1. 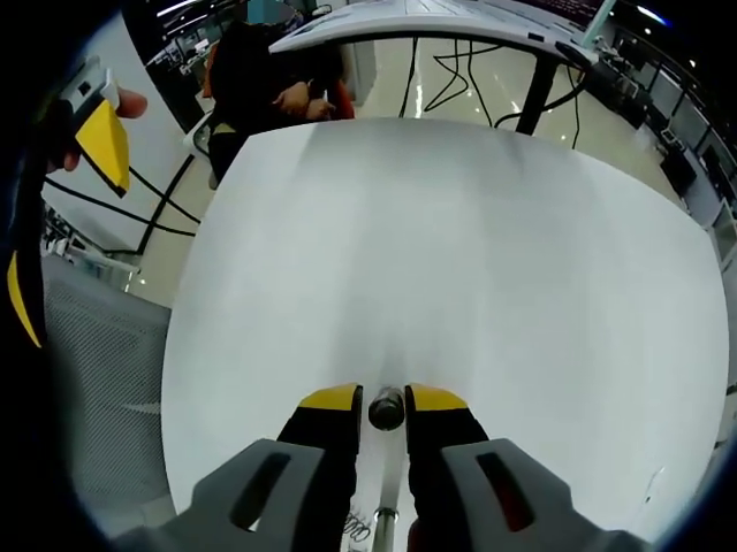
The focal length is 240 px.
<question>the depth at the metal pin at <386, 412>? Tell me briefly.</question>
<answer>It's 9.2 cm away.</answer>
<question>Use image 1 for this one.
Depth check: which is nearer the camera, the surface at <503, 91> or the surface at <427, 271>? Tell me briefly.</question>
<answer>the surface at <427, 271></answer>
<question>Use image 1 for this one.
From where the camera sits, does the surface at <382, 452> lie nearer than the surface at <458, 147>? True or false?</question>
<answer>true</answer>
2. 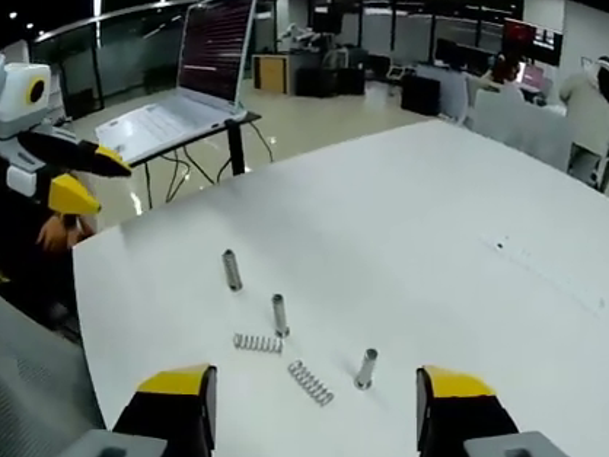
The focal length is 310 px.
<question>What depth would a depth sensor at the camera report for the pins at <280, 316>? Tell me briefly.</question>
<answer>The pins at <280, 316> sits about 30.3 cm away.</answer>
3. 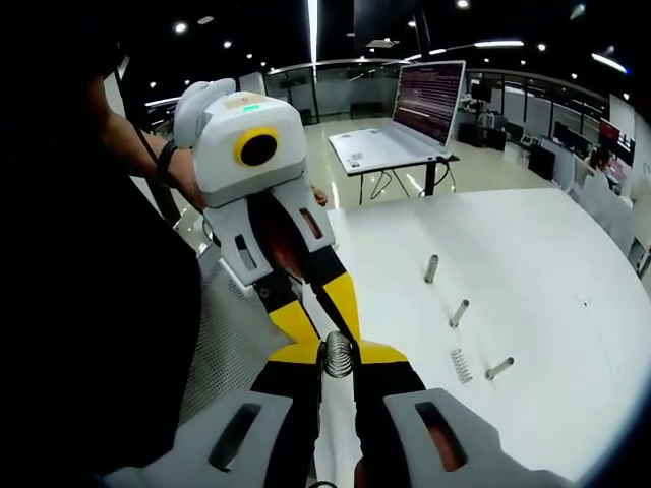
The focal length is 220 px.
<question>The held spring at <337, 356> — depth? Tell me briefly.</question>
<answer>10.6 cm, roughly.</answer>
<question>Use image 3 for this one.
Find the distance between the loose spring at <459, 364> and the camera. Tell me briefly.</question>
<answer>I'd estimate 22.8 cm.</answer>
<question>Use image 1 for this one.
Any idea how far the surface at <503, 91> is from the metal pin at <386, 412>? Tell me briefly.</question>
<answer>The distance is about 272.0 cm.</answer>
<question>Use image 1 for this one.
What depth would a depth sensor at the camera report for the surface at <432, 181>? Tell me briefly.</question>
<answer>The camera is 20.2 cm from the surface at <432, 181>.</answer>
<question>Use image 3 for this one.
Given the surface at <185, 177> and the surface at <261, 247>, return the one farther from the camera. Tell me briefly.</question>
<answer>the surface at <185, 177></answer>
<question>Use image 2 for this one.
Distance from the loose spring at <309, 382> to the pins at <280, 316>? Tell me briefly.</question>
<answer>~7.3 cm</answer>
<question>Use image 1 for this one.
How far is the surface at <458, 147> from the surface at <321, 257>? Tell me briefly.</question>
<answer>approx 17.9 cm</answer>
